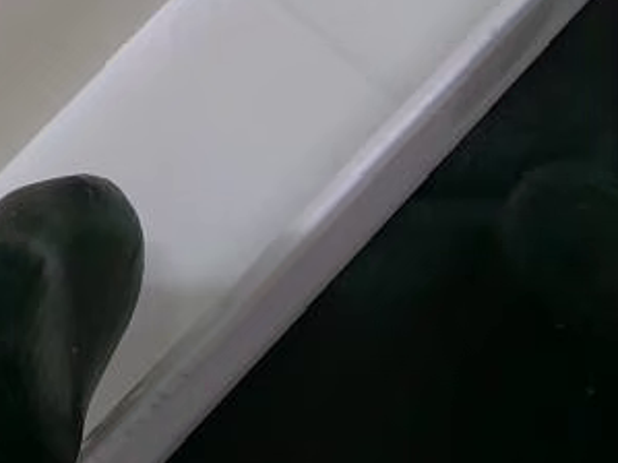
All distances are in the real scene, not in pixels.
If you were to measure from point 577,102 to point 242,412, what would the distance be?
64 millimetres

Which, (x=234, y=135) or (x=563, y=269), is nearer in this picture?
(x=563, y=269)

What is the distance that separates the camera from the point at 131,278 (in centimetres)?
9.5

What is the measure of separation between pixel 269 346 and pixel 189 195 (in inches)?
1.36

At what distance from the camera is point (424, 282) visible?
0.114m

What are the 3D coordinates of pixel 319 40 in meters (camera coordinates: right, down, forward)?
(0.002, -0.032, 0.141)

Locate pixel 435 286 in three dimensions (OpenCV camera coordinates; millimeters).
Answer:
(16, 7, 113)

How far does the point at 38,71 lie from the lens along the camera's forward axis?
13.5cm

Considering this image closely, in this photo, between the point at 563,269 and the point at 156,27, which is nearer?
the point at 563,269

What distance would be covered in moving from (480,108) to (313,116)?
0.093ft

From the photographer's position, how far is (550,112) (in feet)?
0.398

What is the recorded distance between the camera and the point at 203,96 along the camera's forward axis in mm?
140

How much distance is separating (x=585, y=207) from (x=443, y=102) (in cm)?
2.4

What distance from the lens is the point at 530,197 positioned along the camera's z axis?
94mm

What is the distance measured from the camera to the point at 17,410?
6.3 cm

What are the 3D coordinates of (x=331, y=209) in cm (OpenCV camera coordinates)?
(0.3, -0.3, 9.7)

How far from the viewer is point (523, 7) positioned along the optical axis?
0.345 feet

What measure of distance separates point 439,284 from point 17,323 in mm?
61

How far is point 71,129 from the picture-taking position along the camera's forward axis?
143 millimetres

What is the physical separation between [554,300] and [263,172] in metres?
0.055
